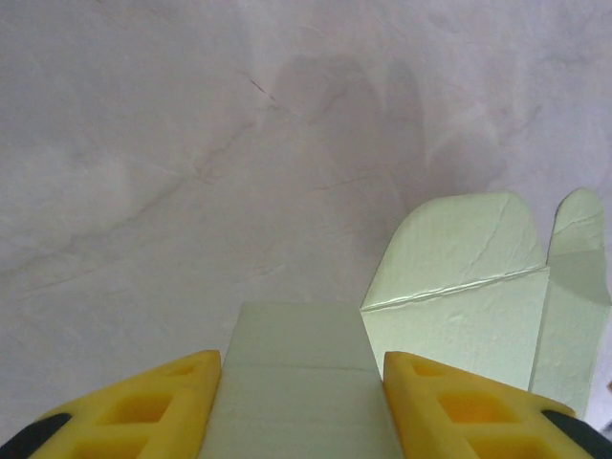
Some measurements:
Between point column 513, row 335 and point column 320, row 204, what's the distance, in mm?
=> roughly 138 millimetres
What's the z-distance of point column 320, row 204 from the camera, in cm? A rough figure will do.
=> roughly 26 centimetres
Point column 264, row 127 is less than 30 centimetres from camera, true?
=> yes
